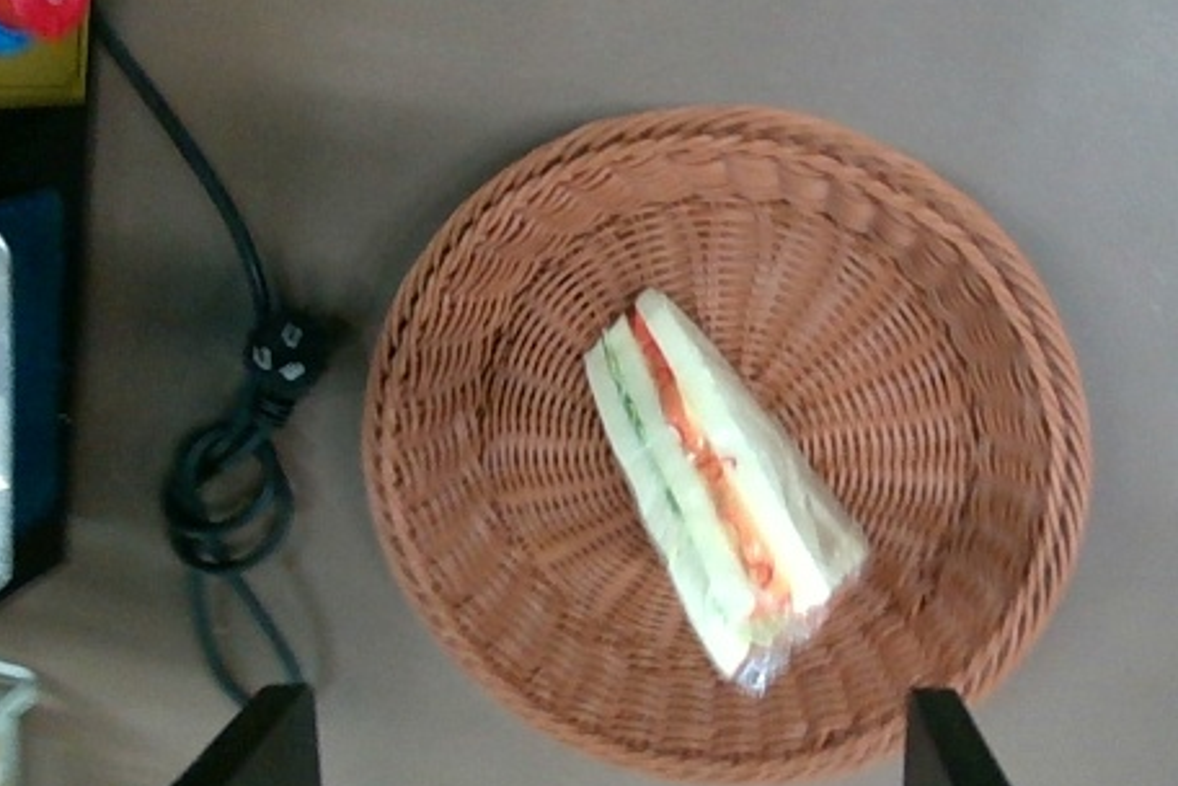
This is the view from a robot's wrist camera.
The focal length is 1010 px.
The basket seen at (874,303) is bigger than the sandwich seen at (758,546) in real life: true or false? true
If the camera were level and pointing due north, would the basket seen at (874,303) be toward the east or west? east
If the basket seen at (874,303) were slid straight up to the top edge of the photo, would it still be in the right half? yes
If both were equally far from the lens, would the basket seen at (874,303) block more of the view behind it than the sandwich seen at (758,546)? yes
